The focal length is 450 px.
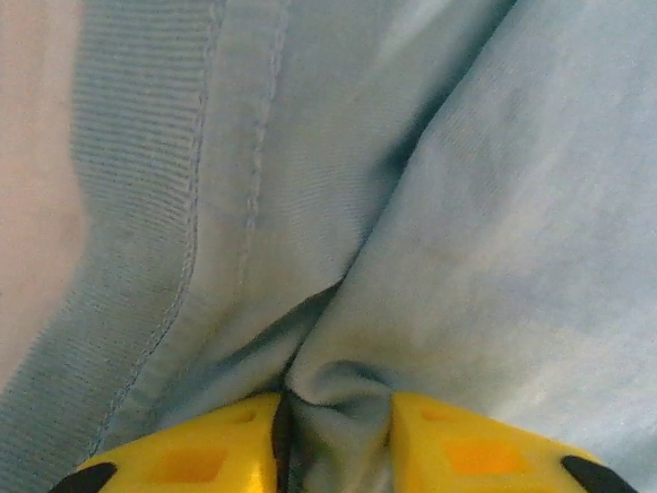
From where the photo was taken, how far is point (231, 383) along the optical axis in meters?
0.08

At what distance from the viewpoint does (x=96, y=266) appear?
0.241 ft

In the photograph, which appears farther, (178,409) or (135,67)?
(178,409)

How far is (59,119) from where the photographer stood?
63 millimetres

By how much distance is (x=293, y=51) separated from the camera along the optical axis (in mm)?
63

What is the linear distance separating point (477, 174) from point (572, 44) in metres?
0.03

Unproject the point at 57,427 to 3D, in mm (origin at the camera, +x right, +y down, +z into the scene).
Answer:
(-50, 33, 81)

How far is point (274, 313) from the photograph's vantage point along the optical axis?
7.8cm

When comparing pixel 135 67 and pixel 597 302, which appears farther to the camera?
pixel 597 302

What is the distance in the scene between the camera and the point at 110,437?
82 mm

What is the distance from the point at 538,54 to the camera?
0.07 m

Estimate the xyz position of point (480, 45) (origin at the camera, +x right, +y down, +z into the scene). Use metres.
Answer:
(0.024, -0.032, 0.070)

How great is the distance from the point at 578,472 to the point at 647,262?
2.18 inches

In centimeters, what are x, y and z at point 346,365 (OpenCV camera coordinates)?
(0.3, 2.2, 8.3)

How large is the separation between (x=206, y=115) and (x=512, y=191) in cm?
5.5

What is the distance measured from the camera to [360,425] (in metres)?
0.08

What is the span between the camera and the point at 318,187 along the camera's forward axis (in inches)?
2.80

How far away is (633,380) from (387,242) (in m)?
0.07

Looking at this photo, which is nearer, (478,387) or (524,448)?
(524,448)

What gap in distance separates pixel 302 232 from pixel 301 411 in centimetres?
3.5
